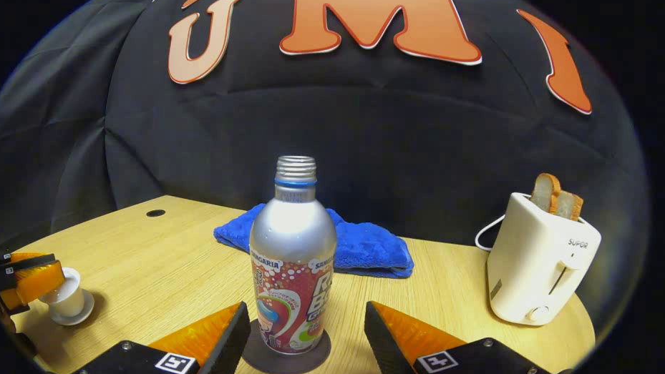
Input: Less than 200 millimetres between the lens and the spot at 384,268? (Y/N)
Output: N
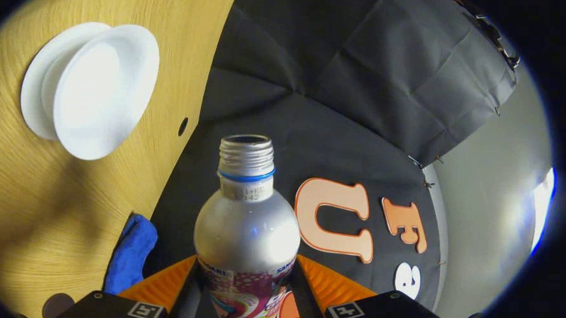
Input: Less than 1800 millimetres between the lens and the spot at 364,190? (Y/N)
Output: Y
